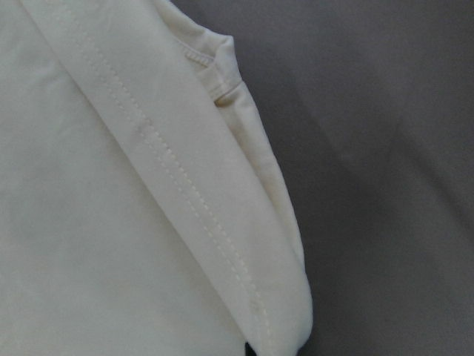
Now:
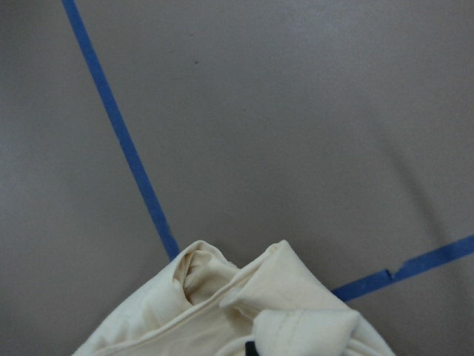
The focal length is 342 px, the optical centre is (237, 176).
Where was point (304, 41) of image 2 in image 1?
out of view
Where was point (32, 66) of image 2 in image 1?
out of view
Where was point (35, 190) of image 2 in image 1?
out of view
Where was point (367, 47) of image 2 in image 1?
out of view
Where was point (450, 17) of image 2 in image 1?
out of view
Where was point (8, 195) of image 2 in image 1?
out of view
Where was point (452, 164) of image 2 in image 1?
out of view
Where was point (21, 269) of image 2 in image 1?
out of view
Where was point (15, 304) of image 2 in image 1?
out of view
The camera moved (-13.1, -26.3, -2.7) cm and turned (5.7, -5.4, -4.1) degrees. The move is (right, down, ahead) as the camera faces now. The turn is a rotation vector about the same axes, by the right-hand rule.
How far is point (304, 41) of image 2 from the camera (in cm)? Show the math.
Match in image 1: out of view, so can't triangulate
Estimated depth: about 23.3 cm
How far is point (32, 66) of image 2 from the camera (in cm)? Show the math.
Match in image 1: out of view, so can't triangulate
Estimated depth: about 28.0 cm
